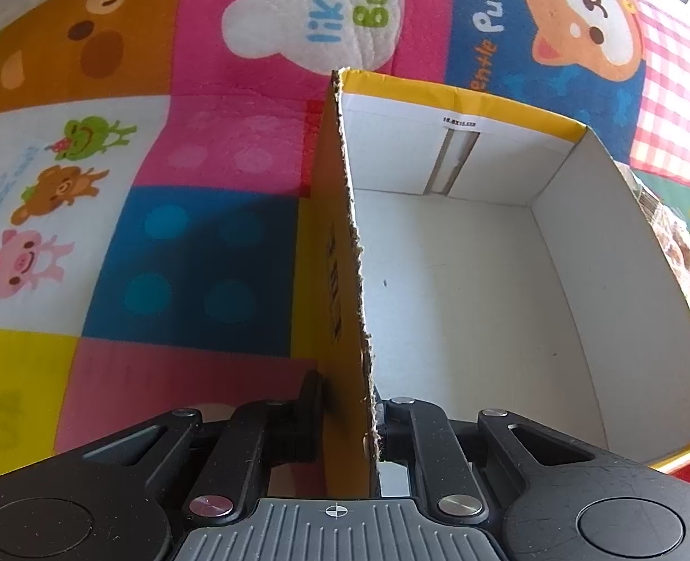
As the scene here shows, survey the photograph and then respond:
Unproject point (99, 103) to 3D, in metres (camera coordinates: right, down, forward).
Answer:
(-0.181, -0.132, 0.254)

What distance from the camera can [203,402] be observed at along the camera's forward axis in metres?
0.166

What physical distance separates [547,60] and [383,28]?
0.138 meters

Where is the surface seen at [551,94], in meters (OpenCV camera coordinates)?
(0.171, -0.153, 0.294)

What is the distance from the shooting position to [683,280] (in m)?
0.224

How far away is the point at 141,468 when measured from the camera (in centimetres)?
6.6

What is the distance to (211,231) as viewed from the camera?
0.697 feet

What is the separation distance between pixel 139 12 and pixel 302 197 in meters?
0.197

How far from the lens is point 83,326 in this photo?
17.2 centimetres

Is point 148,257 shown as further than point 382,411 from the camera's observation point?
Yes

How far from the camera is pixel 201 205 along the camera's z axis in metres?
0.221

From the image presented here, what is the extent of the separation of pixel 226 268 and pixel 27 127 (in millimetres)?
224

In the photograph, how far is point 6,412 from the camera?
5.52 inches

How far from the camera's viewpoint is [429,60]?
0.278 meters

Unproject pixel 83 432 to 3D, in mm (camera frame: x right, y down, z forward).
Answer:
(-110, 64, 145)

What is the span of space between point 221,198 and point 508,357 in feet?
0.573

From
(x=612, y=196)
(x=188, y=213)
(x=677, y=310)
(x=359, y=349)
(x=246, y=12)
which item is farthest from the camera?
(x=246, y=12)

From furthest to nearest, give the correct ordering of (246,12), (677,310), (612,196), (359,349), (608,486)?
(246,12), (612,196), (677,310), (359,349), (608,486)

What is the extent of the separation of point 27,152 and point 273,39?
20.8 cm

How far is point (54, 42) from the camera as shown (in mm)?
232

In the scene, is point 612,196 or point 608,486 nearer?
point 608,486

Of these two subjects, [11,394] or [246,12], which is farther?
[246,12]

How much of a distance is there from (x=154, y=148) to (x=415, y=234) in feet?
0.568
